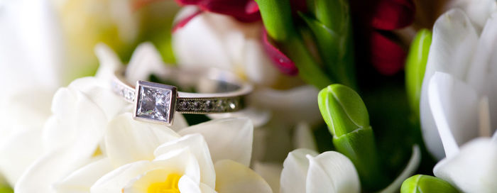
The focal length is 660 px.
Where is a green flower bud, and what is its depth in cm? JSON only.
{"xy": [353, 132], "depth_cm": 8.8}
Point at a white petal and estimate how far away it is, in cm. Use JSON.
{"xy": [445, 60], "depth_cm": 8.6}
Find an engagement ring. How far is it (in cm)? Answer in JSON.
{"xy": [181, 101], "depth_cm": 10.1}
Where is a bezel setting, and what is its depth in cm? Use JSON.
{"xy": [155, 98], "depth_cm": 9.8}
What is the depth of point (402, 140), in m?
0.11
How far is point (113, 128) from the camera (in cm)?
9.2
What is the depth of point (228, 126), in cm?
9.3
